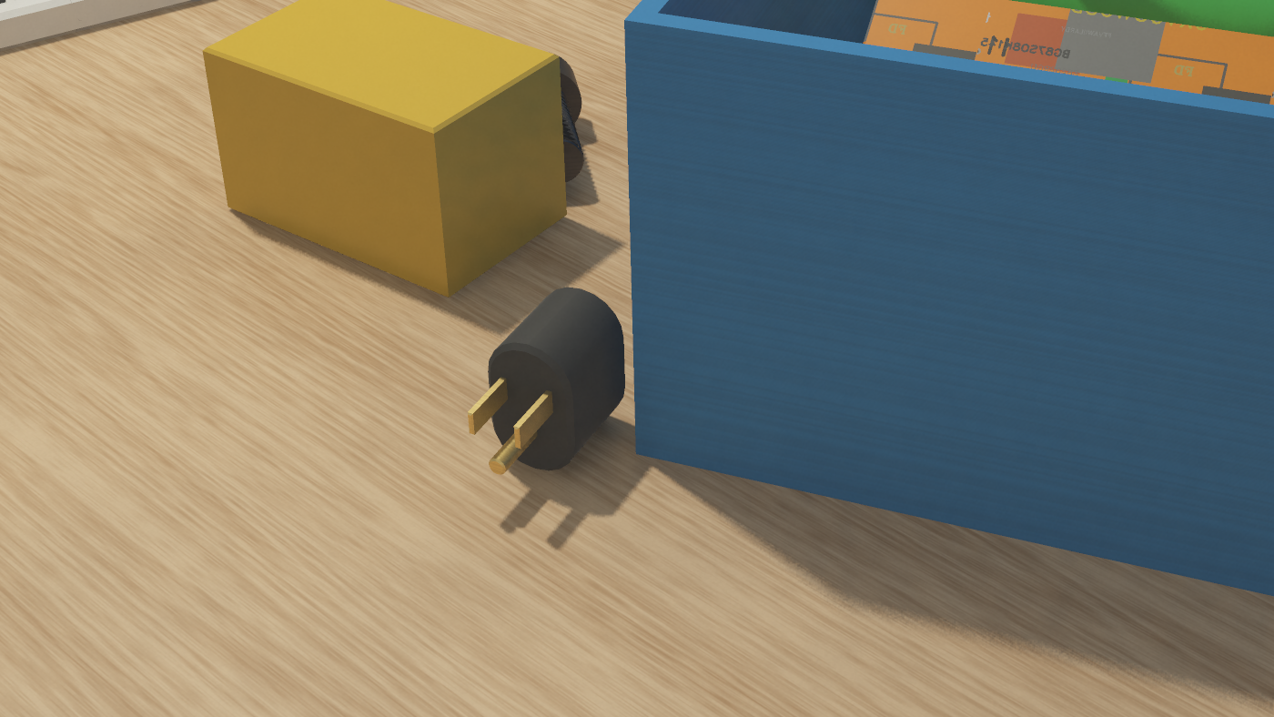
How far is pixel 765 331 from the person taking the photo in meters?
0.463

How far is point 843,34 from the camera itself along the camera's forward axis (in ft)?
1.949

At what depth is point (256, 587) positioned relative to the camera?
462mm

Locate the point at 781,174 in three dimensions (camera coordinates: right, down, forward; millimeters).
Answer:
(32, -41, 438)

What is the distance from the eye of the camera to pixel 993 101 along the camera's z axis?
40.9 cm

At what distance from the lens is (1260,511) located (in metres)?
0.441

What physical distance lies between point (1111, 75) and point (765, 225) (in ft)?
0.333

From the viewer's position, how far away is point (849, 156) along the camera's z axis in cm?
42.9

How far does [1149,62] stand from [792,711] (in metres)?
0.183

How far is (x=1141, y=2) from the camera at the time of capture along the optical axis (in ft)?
1.916

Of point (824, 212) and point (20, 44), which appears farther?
point (20, 44)

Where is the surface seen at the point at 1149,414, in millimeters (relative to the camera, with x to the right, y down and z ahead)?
(113, 12, 437)

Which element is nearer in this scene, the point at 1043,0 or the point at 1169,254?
the point at 1169,254

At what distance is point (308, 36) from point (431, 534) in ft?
0.573

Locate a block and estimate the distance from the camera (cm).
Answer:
(390, 136), 53.9 cm

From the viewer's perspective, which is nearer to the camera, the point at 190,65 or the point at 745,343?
the point at 745,343

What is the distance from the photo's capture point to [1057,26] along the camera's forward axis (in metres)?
0.491

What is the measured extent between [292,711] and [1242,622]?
0.212m
